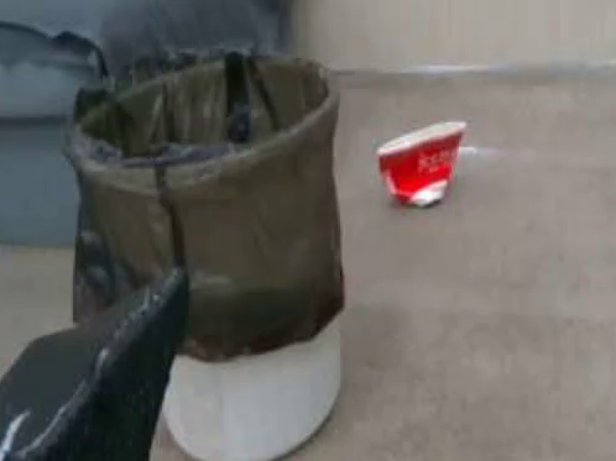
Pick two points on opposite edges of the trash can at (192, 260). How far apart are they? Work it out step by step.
Real span ≈ 23.1 cm
Opposite edges: (74, 264), (340, 257)
Span in pixels = sqrt((340 - 74)^2 + (264 - 257)^2) = 266 px
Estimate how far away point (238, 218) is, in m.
0.47
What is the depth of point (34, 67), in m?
0.82
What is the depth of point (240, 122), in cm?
66.0
